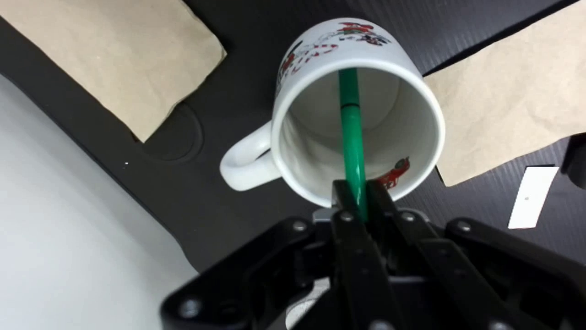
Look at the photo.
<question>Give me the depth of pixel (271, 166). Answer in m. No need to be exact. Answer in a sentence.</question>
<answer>The z-distance from the camera to pixel (271, 166) is 0.20 m.</answer>
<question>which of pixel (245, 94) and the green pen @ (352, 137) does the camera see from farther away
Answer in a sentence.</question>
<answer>For pixel (245, 94) versus the green pen @ (352, 137), the deeper object is pixel (245, 94).</answer>
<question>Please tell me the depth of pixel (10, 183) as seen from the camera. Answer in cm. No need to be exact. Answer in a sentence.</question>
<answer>Pixel (10, 183) has a depth from the camera of 33 cm.</answer>
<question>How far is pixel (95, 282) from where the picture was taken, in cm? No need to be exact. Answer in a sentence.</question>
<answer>Pixel (95, 282) is at a depth of 36 cm.</answer>
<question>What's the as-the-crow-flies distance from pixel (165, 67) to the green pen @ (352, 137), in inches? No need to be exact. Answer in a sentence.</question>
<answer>The direct distance between pixel (165, 67) and the green pen @ (352, 137) works out to 6 in.</answer>
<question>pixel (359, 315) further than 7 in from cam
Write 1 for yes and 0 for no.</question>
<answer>0</answer>
